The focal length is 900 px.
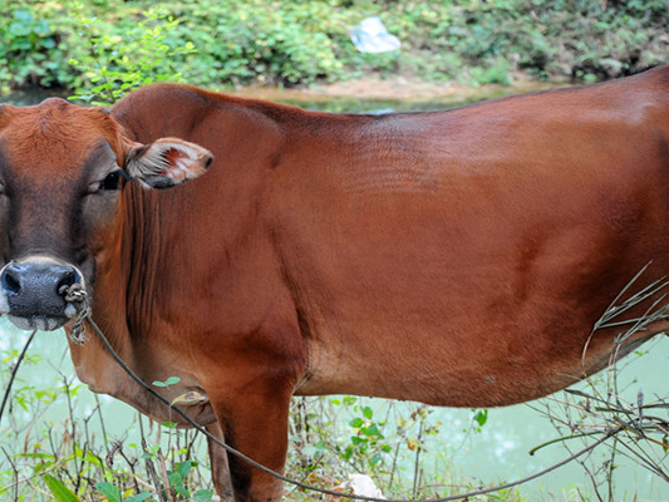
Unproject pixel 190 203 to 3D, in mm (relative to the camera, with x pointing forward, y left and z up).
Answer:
(3699, 596, 194)

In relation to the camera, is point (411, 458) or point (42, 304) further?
point (411, 458)

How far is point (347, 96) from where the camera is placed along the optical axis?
12466 millimetres

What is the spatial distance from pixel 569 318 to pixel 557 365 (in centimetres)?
23

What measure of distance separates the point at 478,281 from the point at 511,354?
35 centimetres

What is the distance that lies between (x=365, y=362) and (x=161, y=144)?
1.24m

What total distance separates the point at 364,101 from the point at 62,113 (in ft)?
30.0

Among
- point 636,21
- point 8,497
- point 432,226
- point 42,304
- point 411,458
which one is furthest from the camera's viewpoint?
point 636,21

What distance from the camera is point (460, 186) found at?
367 cm

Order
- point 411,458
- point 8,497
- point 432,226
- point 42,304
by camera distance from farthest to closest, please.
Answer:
1. point 411,458
2. point 8,497
3. point 432,226
4. point 42,304

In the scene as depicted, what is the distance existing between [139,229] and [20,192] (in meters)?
0.67

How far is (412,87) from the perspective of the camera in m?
12.9

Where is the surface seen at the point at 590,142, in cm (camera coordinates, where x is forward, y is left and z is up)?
(370, -103, 44)

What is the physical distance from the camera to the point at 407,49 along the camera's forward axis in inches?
552

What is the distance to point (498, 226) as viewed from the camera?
3.63 metres

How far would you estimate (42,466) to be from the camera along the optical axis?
4130 millimetres

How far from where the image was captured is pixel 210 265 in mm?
3600

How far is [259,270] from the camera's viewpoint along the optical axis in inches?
142

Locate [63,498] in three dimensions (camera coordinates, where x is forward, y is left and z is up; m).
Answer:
(3.54, 1.08, -0.99)

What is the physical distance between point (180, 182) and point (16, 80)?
990 cm

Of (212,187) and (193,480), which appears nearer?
(212,187)

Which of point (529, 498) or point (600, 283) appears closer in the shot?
point (600, 283)

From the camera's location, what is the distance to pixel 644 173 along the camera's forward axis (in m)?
3.64
